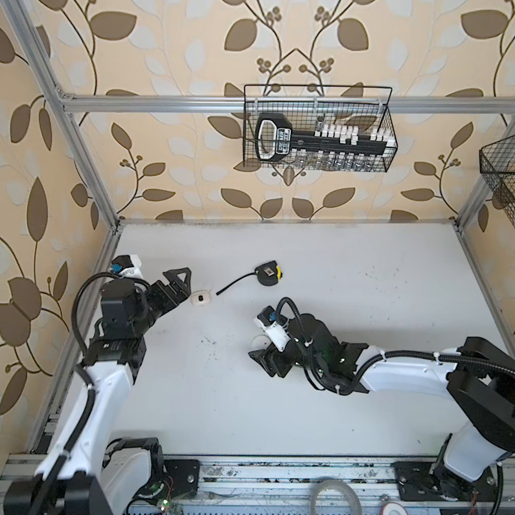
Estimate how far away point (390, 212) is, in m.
1.236
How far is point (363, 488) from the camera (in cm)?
74.2
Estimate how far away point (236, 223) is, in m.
1.231
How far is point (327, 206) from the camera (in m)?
1.206
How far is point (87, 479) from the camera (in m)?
0.417
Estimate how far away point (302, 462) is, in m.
0.780
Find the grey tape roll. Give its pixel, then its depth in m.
(343, 485), 0.707 m
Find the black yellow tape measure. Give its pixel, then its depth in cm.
(268, 274), 105.0 cm
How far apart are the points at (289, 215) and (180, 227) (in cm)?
36.7
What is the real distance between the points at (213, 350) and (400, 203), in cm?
75.3
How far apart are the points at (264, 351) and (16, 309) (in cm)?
55.2
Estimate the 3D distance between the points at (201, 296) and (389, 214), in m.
0.688
